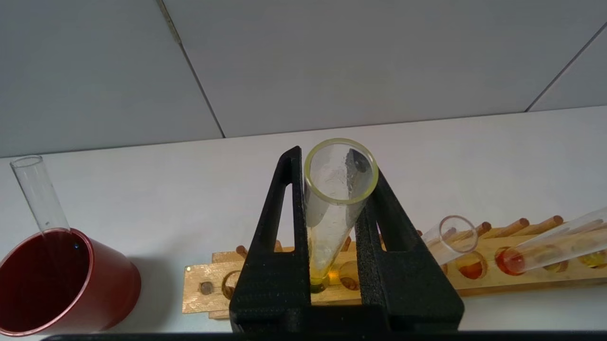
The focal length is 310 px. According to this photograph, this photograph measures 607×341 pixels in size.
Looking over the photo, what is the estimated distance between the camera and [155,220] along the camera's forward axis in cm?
35.9

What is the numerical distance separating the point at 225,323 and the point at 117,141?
10.83 inches

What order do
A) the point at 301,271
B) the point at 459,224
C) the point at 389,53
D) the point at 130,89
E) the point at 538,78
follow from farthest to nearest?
the point at 538,78, the point at 130,89, the point at 389,53, the point at 459,224, the point at 301,271

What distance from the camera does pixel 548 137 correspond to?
0.383m

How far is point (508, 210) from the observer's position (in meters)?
0.337

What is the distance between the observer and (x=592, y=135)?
38.0 cm

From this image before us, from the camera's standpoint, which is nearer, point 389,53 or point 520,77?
point 389,53

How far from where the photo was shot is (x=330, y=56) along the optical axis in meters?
0.302

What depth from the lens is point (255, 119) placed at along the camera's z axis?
38.4 centimetres

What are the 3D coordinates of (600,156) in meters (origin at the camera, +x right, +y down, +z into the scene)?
(0.360, -0.014, 0.364)

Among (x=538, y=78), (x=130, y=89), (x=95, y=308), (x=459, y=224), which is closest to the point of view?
(x=459, y=224)

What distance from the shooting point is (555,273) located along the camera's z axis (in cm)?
22.2

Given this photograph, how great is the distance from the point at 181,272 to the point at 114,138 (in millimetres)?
204

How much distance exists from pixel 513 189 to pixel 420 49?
0.648 feet

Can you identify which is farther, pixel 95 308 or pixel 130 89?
pixel 130 89

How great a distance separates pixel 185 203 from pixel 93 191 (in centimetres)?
12.7

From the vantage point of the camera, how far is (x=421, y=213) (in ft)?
1.125

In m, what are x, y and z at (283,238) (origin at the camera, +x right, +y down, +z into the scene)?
(-0.019, 0.077, 0.336)

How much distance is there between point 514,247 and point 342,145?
0.207 meters

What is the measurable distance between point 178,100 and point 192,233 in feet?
0.500

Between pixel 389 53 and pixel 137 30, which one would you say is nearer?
pixel 137 30

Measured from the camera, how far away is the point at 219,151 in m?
0.405

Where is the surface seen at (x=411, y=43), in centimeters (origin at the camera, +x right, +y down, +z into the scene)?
(10.8, -12.1, 29.5)
